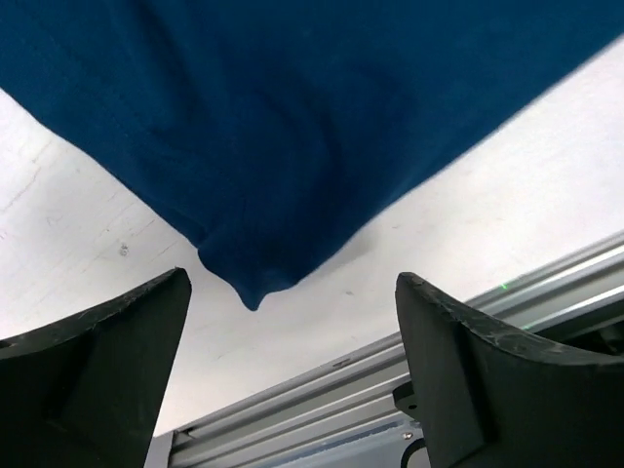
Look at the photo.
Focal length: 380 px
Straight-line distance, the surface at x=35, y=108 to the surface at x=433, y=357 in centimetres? 14.5cm.
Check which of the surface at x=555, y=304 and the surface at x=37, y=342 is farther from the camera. The surface at x=555, y=304.
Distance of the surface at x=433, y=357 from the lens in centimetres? 10.6cm.
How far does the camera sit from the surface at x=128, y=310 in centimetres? 10.4cm.
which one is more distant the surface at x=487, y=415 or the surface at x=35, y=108 The surface at x=35, y=108.
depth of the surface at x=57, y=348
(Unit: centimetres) 7.6cm.
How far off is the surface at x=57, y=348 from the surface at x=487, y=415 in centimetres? 8.7cm.
